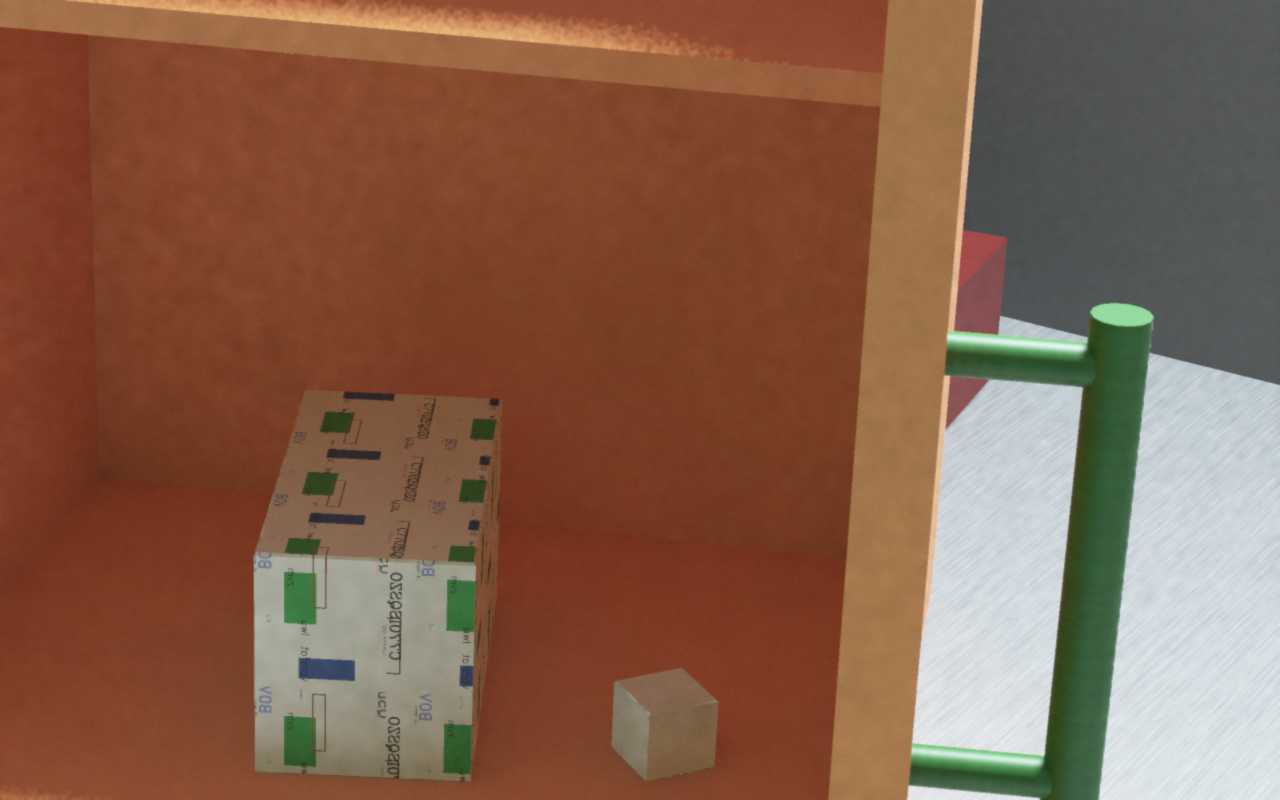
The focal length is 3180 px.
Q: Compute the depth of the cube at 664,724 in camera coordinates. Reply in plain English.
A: 39.8 inches.
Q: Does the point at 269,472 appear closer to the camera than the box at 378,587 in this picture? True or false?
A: False.
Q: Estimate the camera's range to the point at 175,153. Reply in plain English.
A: I'd estimate 45.7 inches.
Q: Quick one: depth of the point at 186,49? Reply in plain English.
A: 45.0 inches.
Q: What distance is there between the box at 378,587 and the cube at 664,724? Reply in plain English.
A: ~4.1 inches
